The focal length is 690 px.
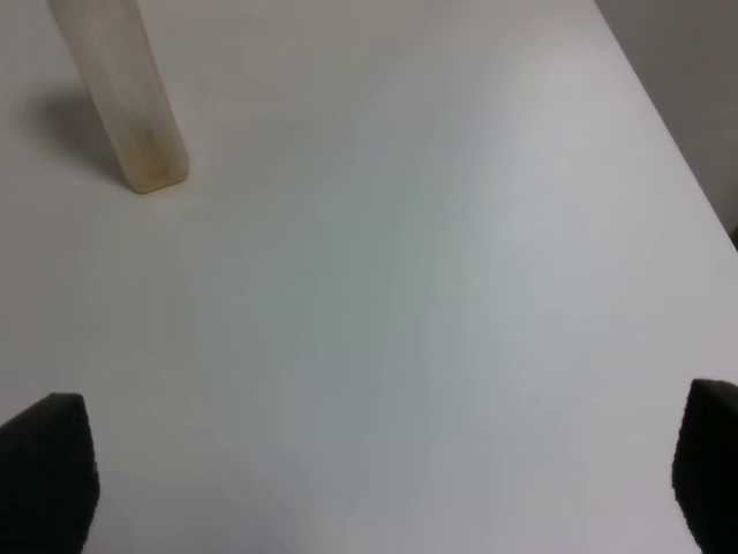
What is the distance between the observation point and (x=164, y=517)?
0.329 meters

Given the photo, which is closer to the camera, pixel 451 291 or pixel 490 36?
pixel 451 291

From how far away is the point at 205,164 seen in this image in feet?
1.556

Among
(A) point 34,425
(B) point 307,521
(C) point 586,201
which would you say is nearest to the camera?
(A) point 34,425

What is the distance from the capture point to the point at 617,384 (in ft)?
1.219

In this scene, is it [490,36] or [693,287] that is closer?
[693,287]

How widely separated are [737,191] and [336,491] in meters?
0.999

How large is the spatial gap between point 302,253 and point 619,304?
7.46 inches

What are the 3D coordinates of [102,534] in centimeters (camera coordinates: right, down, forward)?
(-12.2, 11.7, 32.5)

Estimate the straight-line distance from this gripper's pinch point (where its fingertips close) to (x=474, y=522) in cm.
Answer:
22.9

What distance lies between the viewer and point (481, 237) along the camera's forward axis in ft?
1.427

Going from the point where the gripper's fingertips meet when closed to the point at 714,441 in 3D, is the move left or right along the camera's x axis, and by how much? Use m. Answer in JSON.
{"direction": "right", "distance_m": 0.050}

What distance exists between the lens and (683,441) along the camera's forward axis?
4.78 inches

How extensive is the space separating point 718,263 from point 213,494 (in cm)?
31.8

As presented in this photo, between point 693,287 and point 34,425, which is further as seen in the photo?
point 693,287

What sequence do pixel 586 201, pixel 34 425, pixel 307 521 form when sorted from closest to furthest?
pixel 34 425 → pixel 307 521 → pixel 586 201

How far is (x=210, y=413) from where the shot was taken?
36.1 cm

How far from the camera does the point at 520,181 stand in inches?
18.28

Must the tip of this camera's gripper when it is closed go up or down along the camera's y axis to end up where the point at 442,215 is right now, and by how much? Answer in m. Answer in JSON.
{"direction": "up", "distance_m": 0.073}

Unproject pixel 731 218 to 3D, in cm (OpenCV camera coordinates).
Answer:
(60.6, -10.4, 116.6)

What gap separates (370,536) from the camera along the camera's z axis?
0.324m

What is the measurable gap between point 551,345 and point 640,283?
0.239ft

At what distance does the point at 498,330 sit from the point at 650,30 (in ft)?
2.048

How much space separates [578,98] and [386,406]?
11.45 inches

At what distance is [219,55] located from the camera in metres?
0.550

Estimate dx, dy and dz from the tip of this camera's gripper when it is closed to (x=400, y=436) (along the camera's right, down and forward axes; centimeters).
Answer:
(1.3, 4.8, 23.4)

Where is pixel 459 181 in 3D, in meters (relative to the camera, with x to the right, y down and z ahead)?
(0.062, -0.067, 0.465)
